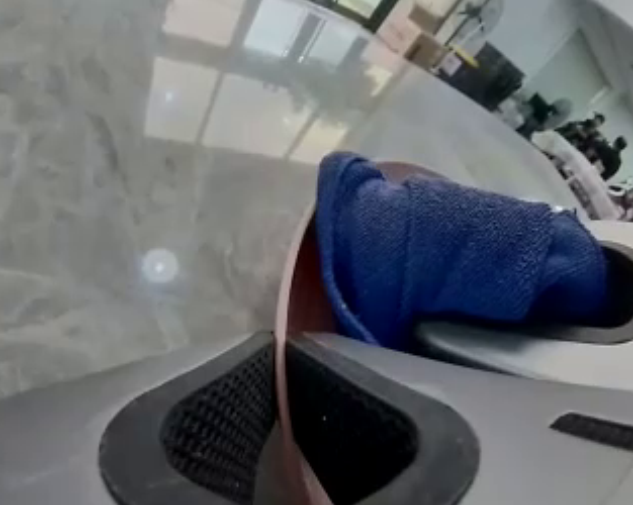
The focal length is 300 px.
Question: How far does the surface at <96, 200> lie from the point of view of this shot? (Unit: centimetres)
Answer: 11.1 cm

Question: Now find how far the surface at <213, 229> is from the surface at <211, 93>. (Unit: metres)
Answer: 0.106 m

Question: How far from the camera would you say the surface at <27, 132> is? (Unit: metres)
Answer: 0.100 m

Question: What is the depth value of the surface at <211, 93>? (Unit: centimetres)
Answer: 17.8 cm

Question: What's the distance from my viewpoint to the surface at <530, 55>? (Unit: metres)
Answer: 3.966 m

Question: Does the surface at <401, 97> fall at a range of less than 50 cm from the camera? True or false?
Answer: true

